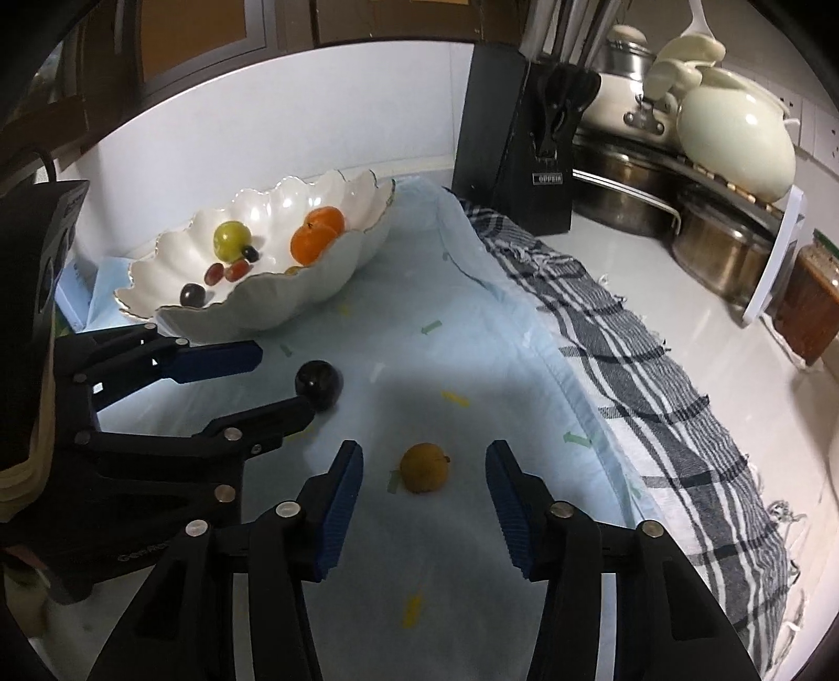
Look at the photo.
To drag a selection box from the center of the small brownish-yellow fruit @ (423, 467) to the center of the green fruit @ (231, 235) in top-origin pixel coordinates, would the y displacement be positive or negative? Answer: negative
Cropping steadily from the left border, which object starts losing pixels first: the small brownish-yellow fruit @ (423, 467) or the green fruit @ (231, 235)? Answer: the green fruit
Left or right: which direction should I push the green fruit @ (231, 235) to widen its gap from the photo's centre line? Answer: left
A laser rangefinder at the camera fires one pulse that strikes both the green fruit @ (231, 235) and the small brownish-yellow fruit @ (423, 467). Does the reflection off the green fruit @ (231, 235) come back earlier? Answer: no
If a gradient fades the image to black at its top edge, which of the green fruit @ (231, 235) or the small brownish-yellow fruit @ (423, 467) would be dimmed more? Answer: the green fruit
